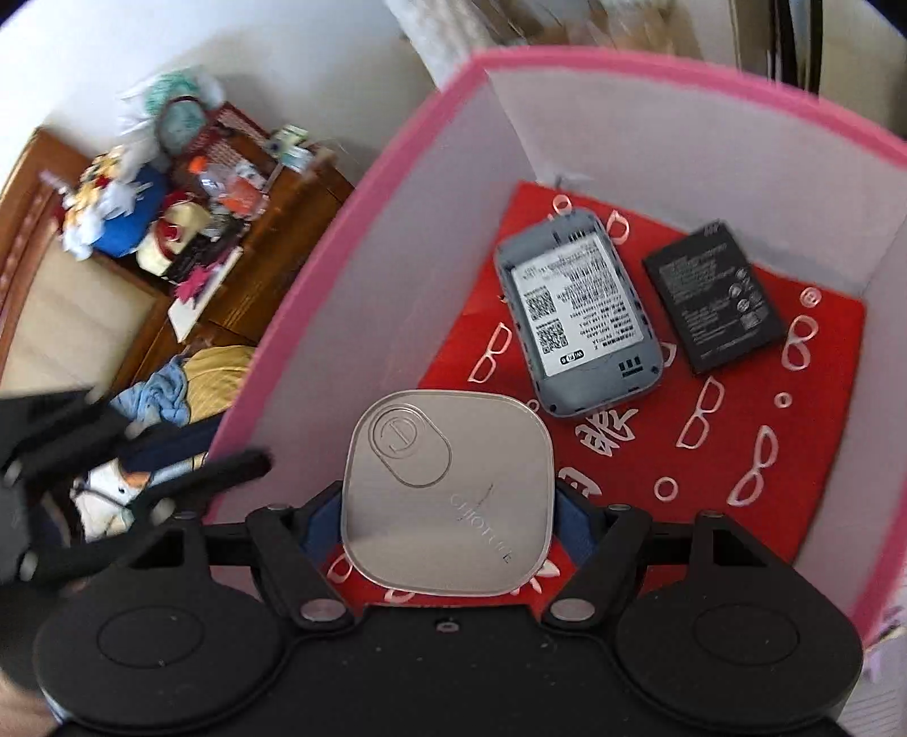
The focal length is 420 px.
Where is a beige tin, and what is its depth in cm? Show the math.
Position in the image: (448, 494)
Opposite edges: (343, 487), (553, 499)
Span in the image = √((553 - 343)² + (499 - 487)²) = 210 px
Physical span ≈ 6.1 cm
Distance from the camera = focal length · physical span / span in the image = 420 · 6.1 / 210 = 12.2 cm
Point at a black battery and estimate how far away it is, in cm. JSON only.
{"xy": [715, 298], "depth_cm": 15.4}
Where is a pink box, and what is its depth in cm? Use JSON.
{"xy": [352, 238], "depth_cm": 15.6}
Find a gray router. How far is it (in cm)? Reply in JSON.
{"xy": [579, 318], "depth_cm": 17.8}
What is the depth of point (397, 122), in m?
1.081
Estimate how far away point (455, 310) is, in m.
0.224
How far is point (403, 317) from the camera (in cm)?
19.8
